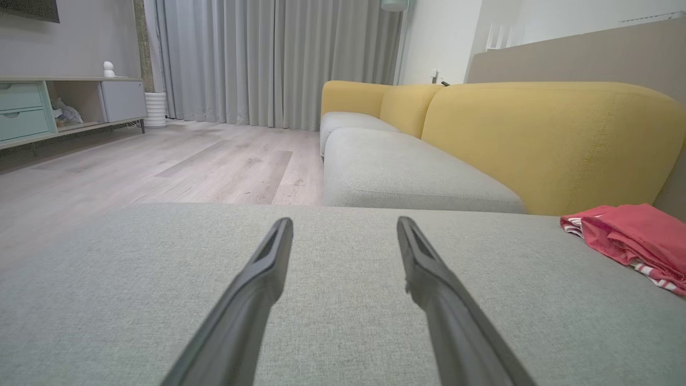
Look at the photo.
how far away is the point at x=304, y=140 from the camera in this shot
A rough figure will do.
~293 centimetres.
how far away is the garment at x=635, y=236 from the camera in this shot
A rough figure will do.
~35 centimetres.
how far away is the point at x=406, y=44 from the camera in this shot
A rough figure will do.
~303 centimetres.
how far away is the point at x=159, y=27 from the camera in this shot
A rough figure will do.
~301 centimetres.
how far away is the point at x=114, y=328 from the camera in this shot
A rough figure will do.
~20 centimetres.
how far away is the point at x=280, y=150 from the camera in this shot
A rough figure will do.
~238 centimetres.
